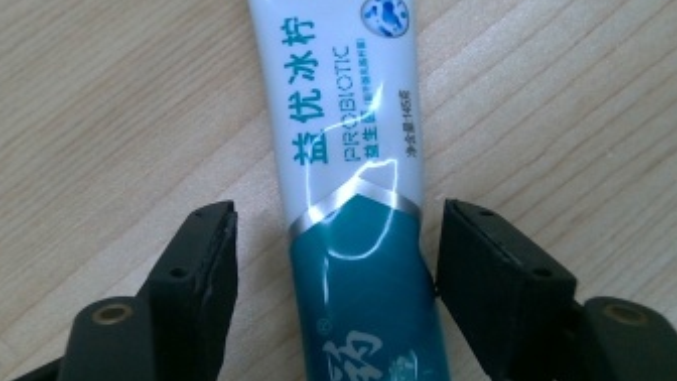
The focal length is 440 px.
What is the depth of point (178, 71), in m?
0.129
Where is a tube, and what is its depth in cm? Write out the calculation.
Pixel: (331, 13)
Opposite edges: (286, 214), (422, 201)
Size in pixels = sqrt((422 - 286)^2 + (214 - 201)^2) = 137 px
Actual size: about 3.3 cm
Depth = focal length * actual size / size in pixels = 440 * 3.3 / 137 = 10.6 cm
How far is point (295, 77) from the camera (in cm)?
10.8
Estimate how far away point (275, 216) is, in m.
0.123
